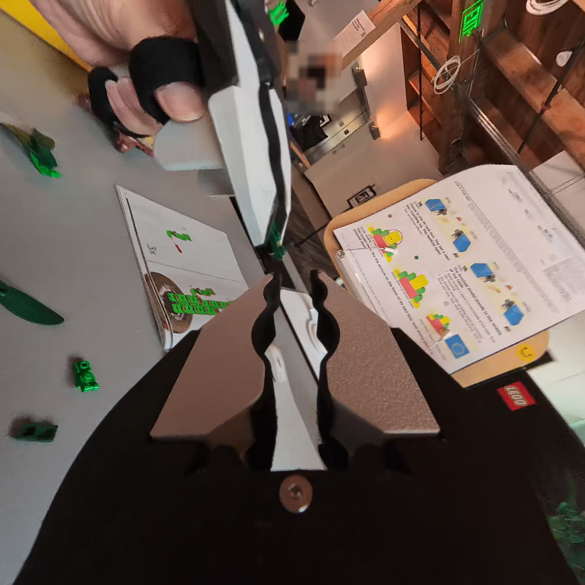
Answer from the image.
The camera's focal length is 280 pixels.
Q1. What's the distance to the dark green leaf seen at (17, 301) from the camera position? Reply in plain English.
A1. About 17.9 centimeters.

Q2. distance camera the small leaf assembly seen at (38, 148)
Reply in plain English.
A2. About 24.1 centimeters from the camera.

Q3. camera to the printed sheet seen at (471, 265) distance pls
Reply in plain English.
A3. It's about 43.5 centimeters away.

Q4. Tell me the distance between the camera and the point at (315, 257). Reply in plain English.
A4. The point at (315, 257) sits about 417.3 centimeters away.

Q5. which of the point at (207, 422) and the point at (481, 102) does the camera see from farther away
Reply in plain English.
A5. The point at (481, 102), I'd say.

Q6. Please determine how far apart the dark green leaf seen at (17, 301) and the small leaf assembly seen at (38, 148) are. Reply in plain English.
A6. Somewhere around 14.5 centimeters.

